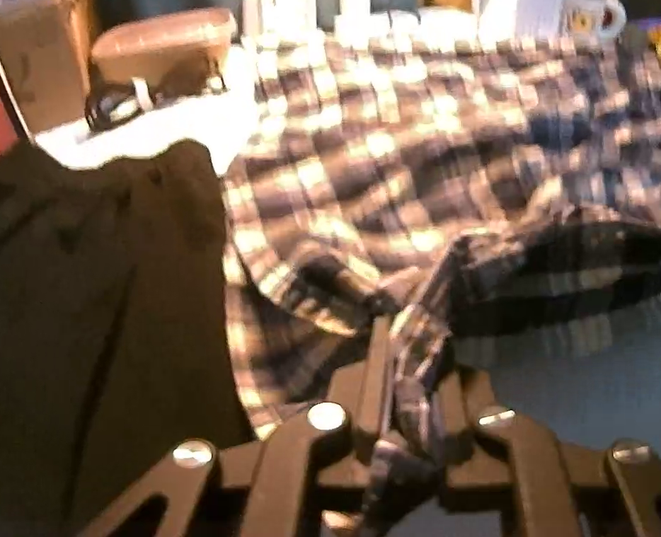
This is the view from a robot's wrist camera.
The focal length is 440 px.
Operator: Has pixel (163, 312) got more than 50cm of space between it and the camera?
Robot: No
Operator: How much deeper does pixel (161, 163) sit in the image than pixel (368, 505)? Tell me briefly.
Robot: Looks like 19.0cm.
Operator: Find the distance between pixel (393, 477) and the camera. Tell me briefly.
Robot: Maybe 7.4cm.
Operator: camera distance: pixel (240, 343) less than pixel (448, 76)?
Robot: Yes
